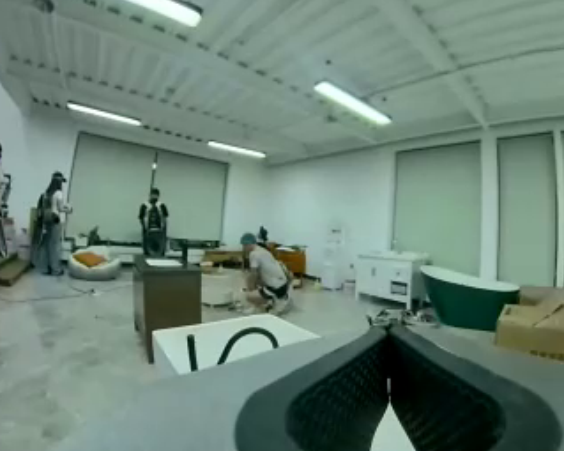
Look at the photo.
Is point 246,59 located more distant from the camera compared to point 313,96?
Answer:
no
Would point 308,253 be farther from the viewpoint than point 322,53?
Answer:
yes
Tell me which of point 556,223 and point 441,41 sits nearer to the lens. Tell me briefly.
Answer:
Should be point 441,41.
